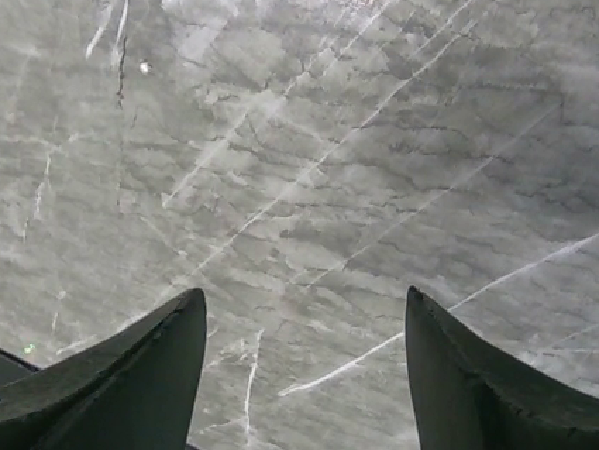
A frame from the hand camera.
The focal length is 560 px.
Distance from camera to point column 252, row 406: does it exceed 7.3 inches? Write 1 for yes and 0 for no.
1
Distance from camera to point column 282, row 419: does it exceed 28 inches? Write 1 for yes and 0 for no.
0
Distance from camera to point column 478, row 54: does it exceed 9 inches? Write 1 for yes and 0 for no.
0
